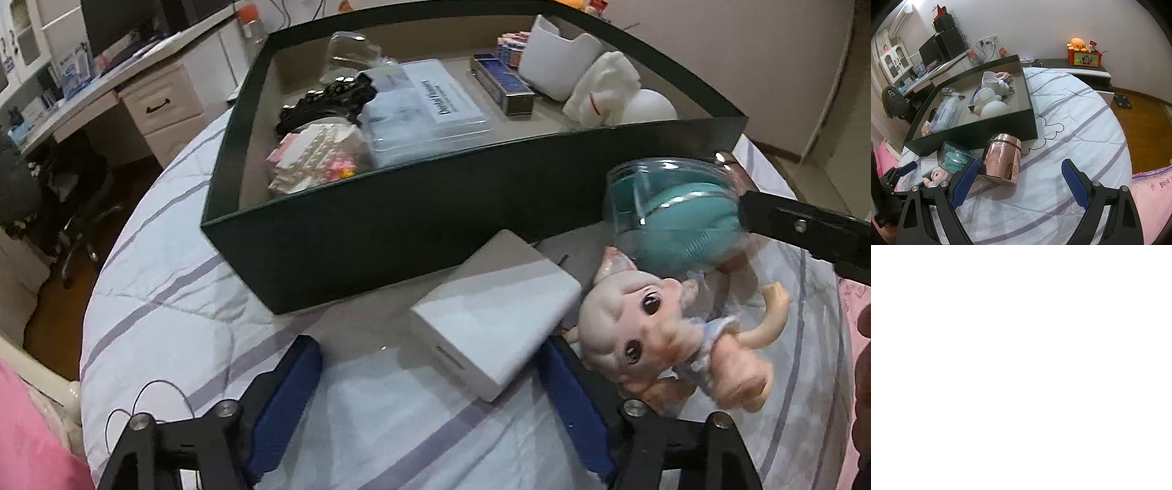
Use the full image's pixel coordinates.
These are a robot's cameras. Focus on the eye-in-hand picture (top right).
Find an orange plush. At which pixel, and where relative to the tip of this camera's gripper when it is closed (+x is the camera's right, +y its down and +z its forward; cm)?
(1078, 43), offset (50.8, -77.7, 57.5)

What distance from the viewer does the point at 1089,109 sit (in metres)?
0.165

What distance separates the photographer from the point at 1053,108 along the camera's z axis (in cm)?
18.4

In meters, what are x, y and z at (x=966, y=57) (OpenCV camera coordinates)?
(-0.594, -0.804, 1.016)

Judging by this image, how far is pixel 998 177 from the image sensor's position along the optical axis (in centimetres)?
10.3

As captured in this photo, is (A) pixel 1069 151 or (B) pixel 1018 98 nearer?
(A) pixel 1069 151

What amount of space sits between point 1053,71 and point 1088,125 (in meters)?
0.183

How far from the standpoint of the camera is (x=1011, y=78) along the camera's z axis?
281 millimetres

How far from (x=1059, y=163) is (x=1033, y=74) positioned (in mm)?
228

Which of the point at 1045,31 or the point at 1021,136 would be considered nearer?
the point at 1021,136

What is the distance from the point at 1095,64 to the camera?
0.792 metres

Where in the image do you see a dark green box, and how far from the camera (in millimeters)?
[976,132], 135 millimeters

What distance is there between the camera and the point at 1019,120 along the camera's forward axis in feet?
0.418

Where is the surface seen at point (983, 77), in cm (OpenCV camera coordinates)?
(-7.2, -10.2, 20.8)

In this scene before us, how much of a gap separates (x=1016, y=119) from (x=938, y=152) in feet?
0.509

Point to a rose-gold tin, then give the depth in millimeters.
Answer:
(1003,160), 111 millimeters

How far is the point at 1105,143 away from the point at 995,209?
0.164 m

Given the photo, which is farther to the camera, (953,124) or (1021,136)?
(953,124)

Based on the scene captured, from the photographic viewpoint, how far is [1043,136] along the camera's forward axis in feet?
0.518

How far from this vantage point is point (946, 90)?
0.250 meters

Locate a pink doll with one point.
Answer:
(936,175)
